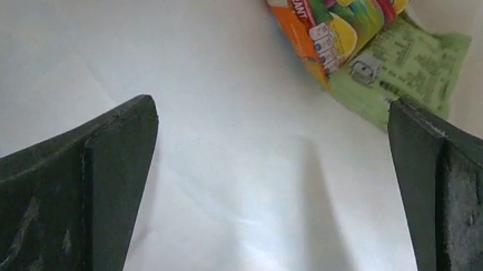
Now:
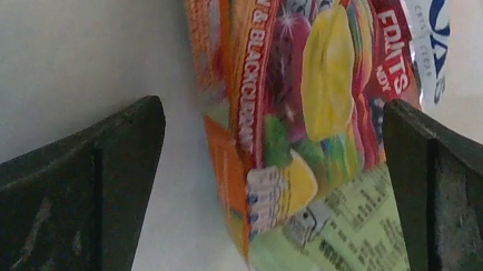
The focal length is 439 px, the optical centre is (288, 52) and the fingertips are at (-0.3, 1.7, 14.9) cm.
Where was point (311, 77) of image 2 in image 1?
out of view
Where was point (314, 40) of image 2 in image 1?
out of view
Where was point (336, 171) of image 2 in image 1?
[366, 22]
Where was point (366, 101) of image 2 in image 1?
out of view
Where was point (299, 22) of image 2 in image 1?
out of view
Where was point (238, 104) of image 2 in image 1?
out of view
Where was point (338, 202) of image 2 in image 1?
[383, 54]
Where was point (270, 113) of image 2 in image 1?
out of view
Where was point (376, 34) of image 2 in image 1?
out of view
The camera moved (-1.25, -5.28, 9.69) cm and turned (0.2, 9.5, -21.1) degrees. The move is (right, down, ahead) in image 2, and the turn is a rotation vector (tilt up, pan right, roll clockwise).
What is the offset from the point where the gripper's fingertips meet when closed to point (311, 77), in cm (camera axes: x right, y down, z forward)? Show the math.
In image 1: out of view, so can't triangulate
Estimated depth ≈ 16.1 cm
Right of the camera = (x - centre x) · depth / focal length = (311 - 288) · 16.1 / 439 = 0.8 cm
Down from the camera = (y - centre y) · depth / focal length = (77 - 52) · 16.1 / 439 = 0.9 cm
From the fingertips = (right, down, depth) - fingertips = (0.8, 0.9, 16.1) - (-0.3, 1.7, 14.9) = (1.1, -0.8, 1.2) cm
If I closed now, would that point be between the fingertips? maybe
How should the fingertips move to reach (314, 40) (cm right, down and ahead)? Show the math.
In image 1: out of view, so can't triangulate
Estimated depth ≈ 16.1 cm
Right of the camera = (x - centre x) · depth / focal length = (314 - 288) · 16.1 / 439 = 1.0 cm
Down from the camera = (y - centre y) · depth / focal length = (40 - 52) · 16.1 / 439 = -0.4 cm
From the fingertips = (right, down, depth) - fingertips = (1.0, -0.4, 16.1) - (-0.3, 1.7, 14.9) = (1.3, -2.1, 1.2) cm
If I closed now, would that point be between the fingertips? no
